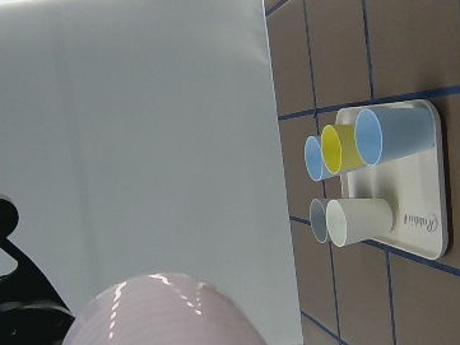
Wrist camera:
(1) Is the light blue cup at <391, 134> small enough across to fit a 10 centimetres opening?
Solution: Yes
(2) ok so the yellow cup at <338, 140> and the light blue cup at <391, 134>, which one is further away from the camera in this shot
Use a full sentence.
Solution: Depth comparison of the yellow cup at <338, 140> and the light blue cup at <391, 134>: the farther is the yellow cup.
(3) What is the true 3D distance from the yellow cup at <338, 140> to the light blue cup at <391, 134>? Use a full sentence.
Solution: In the real scene, the yellow cup at <338, 140> and the light blue cup at <391, 134> are separated by 13.8 centimetres, point to point.
